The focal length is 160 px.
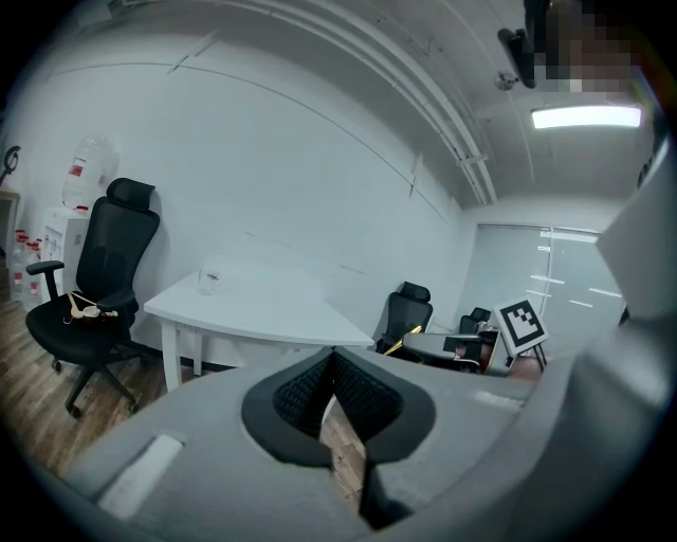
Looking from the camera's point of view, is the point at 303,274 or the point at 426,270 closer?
the point at 303,274

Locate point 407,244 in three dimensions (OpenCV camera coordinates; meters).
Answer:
(0.754, -0.274, 1.633)

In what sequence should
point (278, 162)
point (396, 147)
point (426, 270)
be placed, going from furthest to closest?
point (426, 270)
point (396, 147)
point (278, 162)

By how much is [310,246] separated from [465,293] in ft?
7.615

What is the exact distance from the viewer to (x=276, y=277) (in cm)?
106.4

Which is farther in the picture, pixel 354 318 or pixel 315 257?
pixel 354 318

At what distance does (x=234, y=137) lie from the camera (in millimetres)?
759

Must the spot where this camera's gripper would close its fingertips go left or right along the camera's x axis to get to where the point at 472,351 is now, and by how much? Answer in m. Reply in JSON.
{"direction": "right", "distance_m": 0.161}

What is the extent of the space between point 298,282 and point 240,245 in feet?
1.548

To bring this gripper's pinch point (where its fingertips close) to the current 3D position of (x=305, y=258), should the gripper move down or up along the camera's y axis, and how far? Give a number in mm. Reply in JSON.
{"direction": "up", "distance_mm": 130}

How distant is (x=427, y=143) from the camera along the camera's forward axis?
1662mm

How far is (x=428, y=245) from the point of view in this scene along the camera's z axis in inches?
72.22

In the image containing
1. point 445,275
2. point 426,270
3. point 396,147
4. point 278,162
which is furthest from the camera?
point 445,275

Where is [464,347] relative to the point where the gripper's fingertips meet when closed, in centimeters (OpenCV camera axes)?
(15.3, 4.6, 4.9)

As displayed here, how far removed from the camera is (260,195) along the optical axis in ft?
3.037

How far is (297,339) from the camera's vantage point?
0.538 m

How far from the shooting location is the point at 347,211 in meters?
1.238

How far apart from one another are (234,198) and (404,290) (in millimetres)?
1695

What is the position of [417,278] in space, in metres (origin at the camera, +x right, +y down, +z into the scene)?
(0.957, 0.116, 1.808)

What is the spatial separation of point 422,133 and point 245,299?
2.652 meters

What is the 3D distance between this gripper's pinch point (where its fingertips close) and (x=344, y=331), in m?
0.681

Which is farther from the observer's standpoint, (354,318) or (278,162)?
(354,318)

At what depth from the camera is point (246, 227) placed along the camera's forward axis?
92.2 cm

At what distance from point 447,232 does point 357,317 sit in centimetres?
185.0

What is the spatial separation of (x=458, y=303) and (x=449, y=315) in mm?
238

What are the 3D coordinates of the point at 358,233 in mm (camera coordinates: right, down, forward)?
(169, -303, 1318)

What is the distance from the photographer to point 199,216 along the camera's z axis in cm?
76.9
